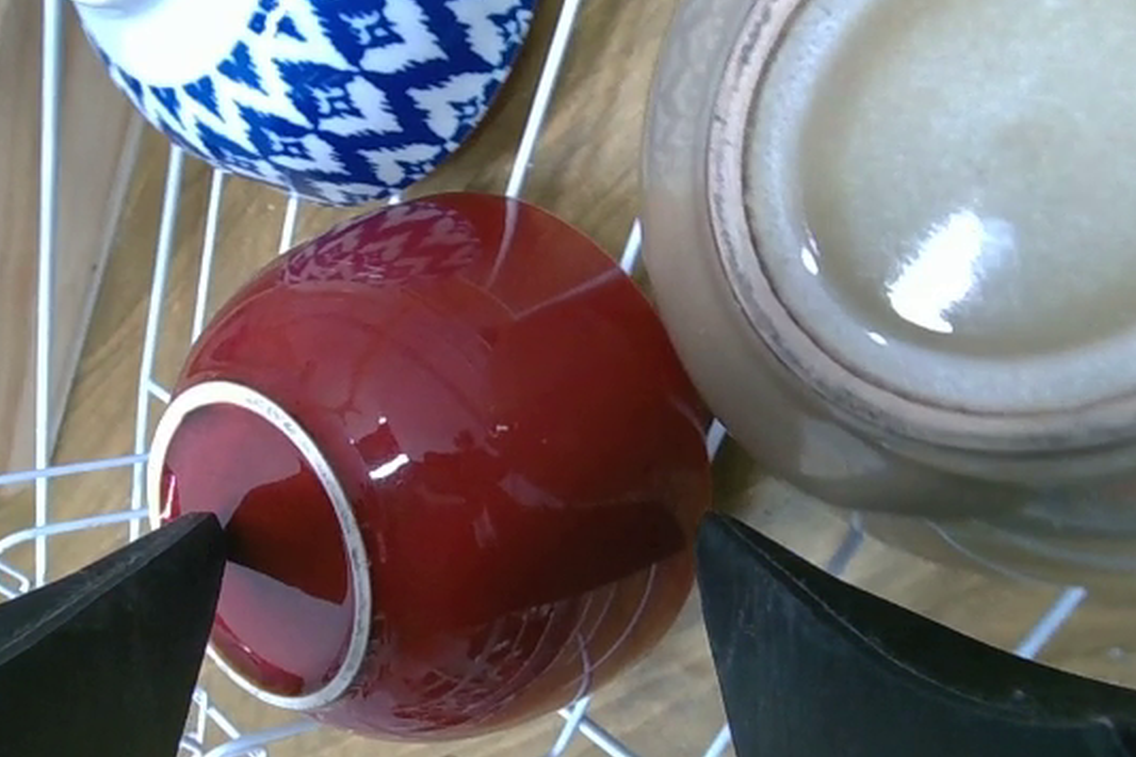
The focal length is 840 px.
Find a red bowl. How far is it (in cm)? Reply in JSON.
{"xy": [437, 425], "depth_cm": 12.6}
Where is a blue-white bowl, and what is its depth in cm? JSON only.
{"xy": [320, 52], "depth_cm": 14.4}
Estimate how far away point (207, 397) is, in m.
0.139
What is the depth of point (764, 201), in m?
0.084
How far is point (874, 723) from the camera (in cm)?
8.1
